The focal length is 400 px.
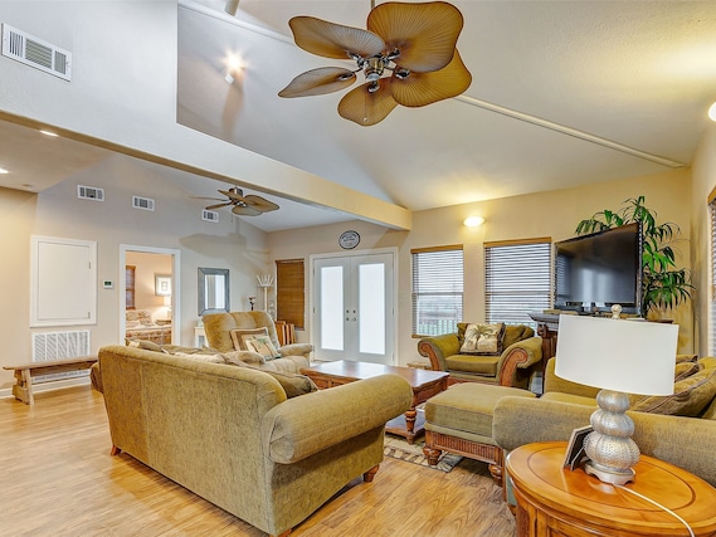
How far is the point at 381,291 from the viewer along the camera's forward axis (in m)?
6.67

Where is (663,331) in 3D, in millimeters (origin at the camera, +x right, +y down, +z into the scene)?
(995, 205, 1315)

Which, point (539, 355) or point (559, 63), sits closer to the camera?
point (559, 63)

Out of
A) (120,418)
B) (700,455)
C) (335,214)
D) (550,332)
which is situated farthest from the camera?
(335,214)

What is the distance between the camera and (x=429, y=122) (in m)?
4.13

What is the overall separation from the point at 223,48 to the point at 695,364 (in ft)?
14.0

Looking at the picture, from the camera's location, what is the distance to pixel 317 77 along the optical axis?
2.22m

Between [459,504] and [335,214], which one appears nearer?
[459,504]

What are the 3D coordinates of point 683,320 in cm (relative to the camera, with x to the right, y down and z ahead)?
(336, 53, 417)

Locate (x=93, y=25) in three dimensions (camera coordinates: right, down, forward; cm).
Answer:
(-169, -155, 254)

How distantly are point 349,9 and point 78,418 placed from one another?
4530 mm

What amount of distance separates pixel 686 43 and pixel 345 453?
3.24 metres

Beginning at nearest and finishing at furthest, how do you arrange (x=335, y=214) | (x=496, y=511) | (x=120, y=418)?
1. (x=496, y=511)
2. (x=120, y=418)
3. (x=335, y=214)

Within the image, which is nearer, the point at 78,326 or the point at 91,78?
the point at 91,78

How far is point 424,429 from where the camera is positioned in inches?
124

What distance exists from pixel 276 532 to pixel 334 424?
0.59 metres

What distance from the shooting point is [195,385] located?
221 cm

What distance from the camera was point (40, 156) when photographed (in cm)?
377

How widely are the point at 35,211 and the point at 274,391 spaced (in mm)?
5038

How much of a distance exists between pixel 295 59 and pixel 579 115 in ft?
8.55

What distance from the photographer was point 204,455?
2.25 meters

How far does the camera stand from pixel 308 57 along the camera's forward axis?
3.63 m

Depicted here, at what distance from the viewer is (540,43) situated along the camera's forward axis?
281cm
